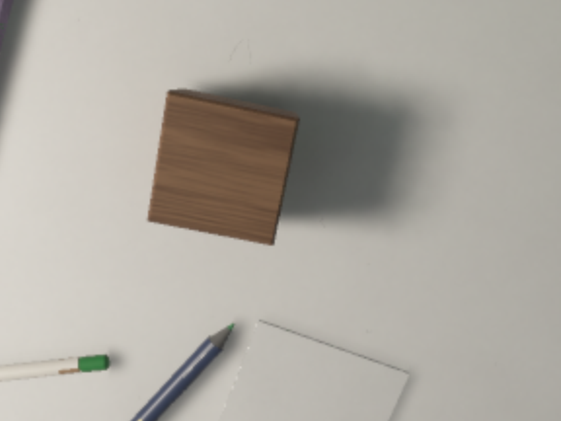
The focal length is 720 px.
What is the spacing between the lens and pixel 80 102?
34.3 centimetres

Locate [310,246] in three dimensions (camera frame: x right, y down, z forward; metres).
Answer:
(0.015, 0.019, 0.355)

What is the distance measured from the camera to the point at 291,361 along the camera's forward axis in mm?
363

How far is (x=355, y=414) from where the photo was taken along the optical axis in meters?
0.369

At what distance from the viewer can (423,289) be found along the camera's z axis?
36.0 centimetres

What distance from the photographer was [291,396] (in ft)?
1.203

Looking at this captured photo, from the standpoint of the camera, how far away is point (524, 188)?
0.351m

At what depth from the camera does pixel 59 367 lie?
14.08 inches

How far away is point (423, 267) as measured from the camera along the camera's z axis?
358 millimetres
